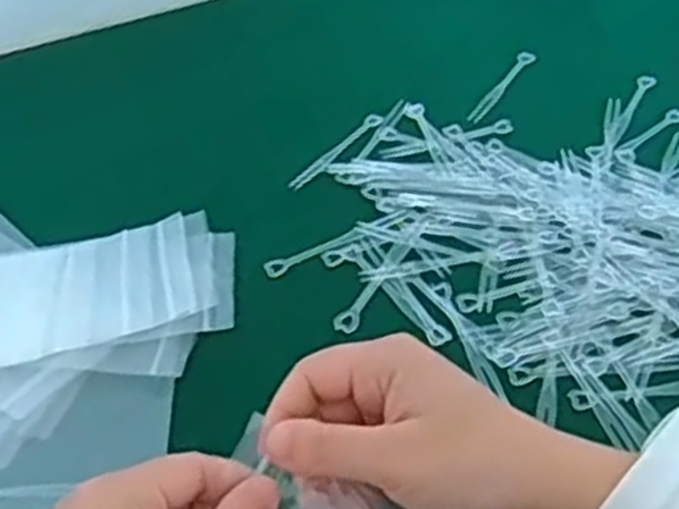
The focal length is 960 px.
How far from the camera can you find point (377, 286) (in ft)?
1.68

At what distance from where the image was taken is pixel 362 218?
547mm

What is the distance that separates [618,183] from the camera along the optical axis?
0.55m

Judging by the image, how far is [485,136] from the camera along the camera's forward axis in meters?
0.59

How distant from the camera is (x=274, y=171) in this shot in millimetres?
595

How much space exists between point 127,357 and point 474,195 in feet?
0.69

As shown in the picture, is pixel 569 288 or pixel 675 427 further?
pixel 569 288

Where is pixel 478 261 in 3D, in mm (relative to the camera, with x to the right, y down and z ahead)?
(77, 3, 519)

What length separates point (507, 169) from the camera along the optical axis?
1.850ft

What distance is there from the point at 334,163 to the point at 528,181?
0.384 feet

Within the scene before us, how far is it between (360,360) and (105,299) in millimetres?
177

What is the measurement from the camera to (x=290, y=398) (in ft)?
1.28

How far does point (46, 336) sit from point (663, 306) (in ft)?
1.01

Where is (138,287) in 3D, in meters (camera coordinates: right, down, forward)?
(-0.102, 0.017, 0.507)

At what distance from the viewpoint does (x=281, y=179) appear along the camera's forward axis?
58.2 centimetres

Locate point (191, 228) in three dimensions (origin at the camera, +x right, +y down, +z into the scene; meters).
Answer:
(-0.080, -0.015, 0.540)

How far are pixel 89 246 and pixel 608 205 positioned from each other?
28.9 centimetres

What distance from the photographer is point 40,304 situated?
503 millimetres

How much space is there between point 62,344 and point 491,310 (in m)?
0.21
